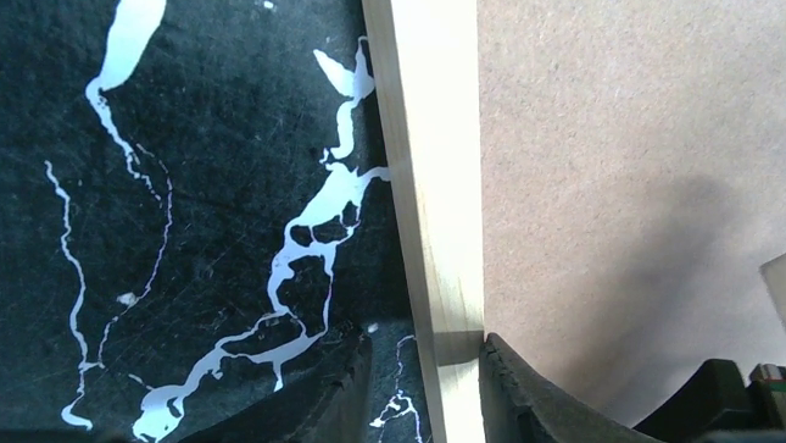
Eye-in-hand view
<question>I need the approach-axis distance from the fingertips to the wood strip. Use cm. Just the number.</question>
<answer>1.5</answer>
